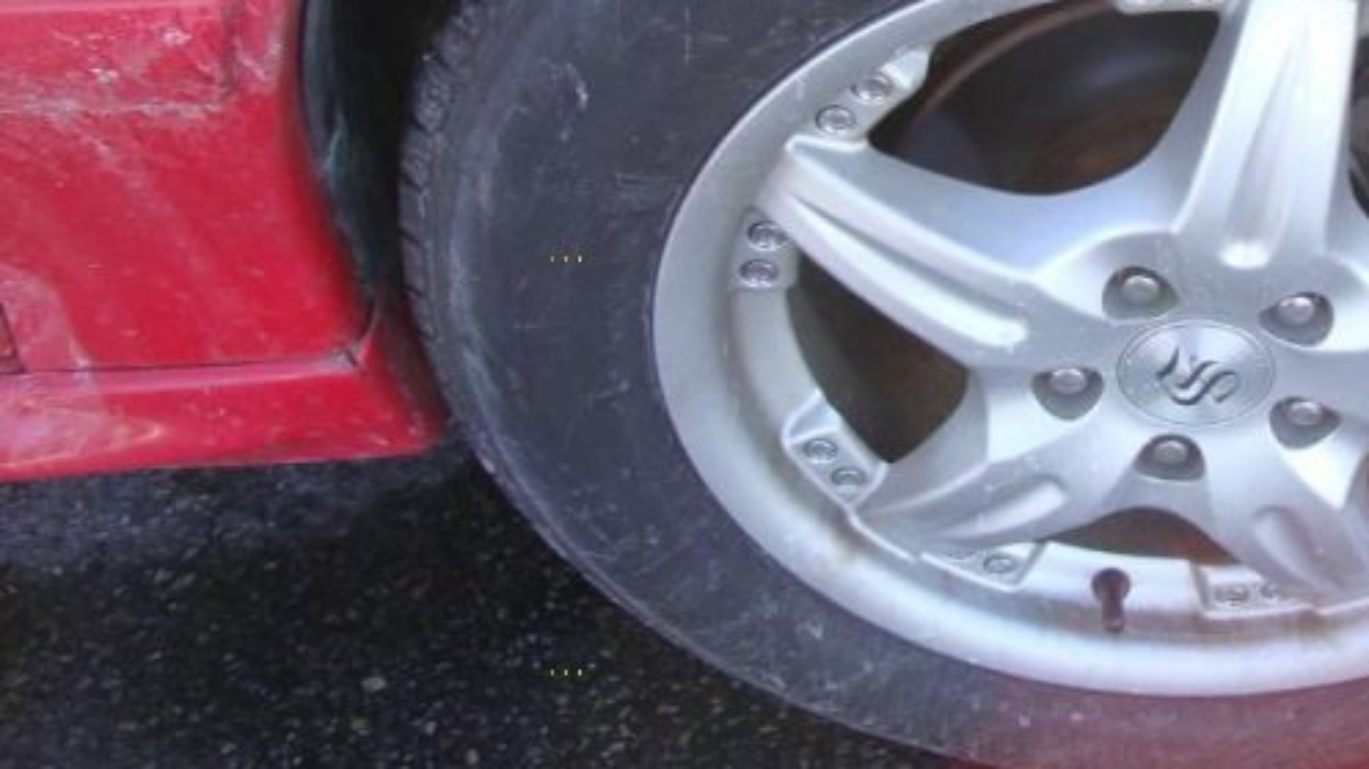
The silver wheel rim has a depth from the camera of 4ft.
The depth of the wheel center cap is 4ft.
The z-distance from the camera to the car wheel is 4ft.
